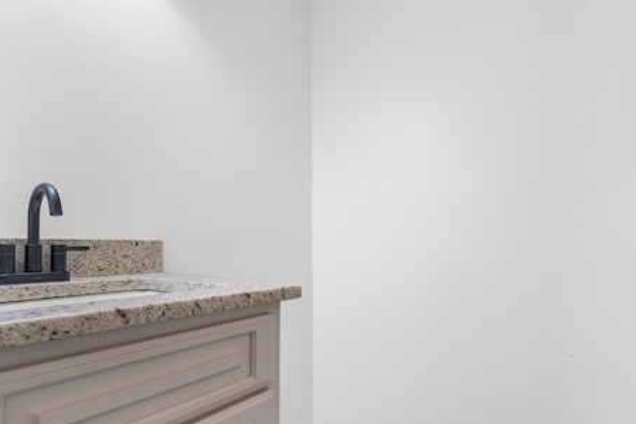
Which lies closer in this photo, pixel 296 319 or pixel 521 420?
pixel 521 420

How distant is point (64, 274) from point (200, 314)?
55cm

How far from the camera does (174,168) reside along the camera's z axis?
1.49m

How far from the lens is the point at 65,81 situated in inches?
48.9

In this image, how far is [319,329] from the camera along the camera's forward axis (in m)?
2.02

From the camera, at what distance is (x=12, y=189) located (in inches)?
44.4

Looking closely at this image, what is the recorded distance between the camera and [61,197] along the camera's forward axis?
1.22m

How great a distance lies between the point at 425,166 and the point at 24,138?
1332 mm

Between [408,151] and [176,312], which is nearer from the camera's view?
[176,312]

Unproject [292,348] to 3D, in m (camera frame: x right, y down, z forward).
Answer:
(-0.11, 0.64, 1.90)

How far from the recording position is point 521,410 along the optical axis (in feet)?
4.68

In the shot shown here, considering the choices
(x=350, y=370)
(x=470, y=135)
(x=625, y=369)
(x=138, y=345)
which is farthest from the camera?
(x=350, y=370)

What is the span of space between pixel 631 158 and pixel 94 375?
155 cm

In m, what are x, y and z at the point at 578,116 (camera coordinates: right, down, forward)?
(0.90, -0.33, 1.35)

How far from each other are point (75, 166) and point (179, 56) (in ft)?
1.75

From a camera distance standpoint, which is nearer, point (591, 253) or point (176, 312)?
point (176, 312)

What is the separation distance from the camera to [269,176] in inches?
72.8

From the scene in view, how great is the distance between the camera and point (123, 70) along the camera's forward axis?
137cm

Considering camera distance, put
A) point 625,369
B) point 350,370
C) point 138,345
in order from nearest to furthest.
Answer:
point 138,345 < point 625,369 < point 350,370

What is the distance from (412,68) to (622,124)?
2.74 feet

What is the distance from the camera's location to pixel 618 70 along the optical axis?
1283 millimetres

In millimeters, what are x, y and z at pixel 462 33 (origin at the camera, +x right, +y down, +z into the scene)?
(588, -716, 1639)

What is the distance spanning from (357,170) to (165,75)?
0.87 m
